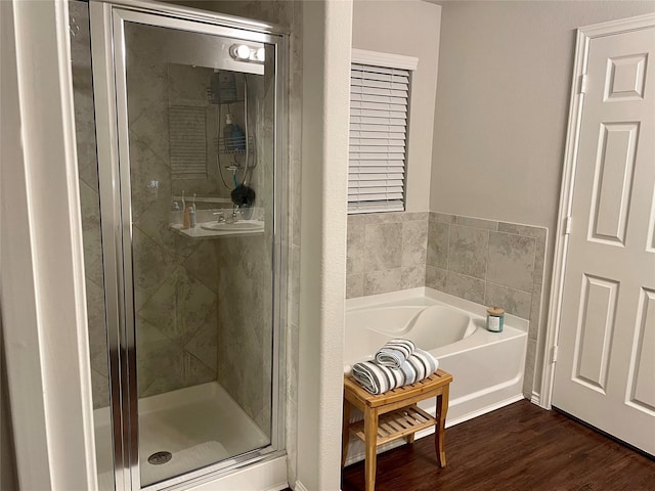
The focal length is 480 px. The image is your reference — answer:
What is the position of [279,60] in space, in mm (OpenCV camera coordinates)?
(-191, -742, 1946)

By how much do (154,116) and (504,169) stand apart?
6.94 feet

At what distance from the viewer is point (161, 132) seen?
76.5 inches

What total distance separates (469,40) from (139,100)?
2.31 metres

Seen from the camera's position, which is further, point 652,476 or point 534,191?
point 534,191

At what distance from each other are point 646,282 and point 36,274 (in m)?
2.70

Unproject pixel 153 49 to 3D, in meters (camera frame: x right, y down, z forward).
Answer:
(-0.62, -0.70, 1.73)

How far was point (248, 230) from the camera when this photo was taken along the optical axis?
2.16m

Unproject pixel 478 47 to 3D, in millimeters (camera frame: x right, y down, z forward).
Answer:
(978, -1284, 3141)

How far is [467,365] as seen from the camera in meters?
2.71

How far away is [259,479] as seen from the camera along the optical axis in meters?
2.11

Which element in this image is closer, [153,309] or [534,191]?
[153,309]

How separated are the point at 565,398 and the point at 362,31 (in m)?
2.53

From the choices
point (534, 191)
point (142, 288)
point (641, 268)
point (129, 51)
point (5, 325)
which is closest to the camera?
point (5, 325)

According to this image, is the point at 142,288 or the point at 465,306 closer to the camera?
the point at 142,288

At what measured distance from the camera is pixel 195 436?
221 cm

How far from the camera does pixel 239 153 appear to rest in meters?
2.07

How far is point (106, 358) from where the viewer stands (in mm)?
1708

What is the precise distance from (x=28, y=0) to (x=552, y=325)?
9.76 feet

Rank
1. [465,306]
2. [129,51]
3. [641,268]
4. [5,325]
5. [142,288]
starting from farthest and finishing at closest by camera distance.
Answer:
[465,306] → [641,268] → [142,288] → [129,51] → [5,325]

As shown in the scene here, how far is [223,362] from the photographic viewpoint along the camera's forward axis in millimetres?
2434

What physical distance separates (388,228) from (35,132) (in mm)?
3121

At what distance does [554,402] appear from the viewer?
9.48 ft
